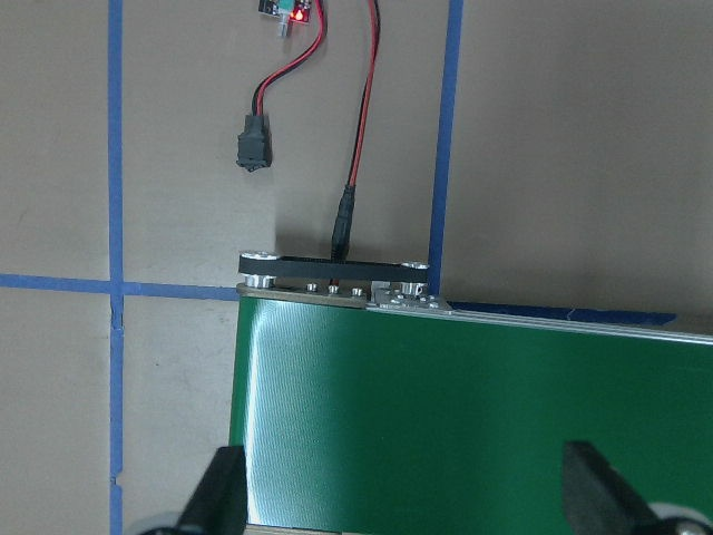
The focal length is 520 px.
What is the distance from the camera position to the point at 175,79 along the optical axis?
372mm

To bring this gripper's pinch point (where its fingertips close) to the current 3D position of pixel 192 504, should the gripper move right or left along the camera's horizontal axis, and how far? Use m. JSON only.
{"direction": "left", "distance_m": 0.050}

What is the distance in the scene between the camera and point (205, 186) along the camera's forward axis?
0.382 meters

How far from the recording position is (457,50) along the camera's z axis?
369 millimetres

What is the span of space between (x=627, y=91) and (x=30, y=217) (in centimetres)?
44.8

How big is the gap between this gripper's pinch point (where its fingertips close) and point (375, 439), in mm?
176

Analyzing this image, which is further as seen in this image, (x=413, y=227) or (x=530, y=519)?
(x=413, y=227)

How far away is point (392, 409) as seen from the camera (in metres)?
0.326

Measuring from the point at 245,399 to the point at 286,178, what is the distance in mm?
159

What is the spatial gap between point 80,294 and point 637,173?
1.396 feet

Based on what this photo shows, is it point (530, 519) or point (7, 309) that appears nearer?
point (530, 519)

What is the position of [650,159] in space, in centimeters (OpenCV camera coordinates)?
(21.3, -8.1, 37.9)

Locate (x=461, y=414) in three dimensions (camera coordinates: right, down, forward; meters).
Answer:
(0.064, 0.091, 0.326)

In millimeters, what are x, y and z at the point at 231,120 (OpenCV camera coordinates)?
(-93, -108, 376)

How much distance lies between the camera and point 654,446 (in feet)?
1.071

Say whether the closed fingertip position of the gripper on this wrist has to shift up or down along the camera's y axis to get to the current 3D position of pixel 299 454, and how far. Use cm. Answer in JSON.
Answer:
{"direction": "down", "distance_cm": 6.1}

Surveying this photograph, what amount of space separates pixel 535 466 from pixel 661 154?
24.2cm

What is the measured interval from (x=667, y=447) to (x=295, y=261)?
263 mm

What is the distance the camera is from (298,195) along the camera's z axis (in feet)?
1.253

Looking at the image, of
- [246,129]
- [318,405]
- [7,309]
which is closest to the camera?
[318,405]

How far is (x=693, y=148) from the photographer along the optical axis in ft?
1.239

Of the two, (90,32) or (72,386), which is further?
(72,386)

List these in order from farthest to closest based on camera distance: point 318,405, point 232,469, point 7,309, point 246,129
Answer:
1. point 7,309
2. point 246,129
3. point 318,405
4. point 232,469

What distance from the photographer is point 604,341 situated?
320 millimetres

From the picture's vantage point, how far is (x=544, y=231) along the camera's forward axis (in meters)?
0.385

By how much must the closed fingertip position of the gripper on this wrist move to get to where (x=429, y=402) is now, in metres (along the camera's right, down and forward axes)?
(0.032, 0.026, 0.165)

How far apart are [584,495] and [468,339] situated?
0.630ft
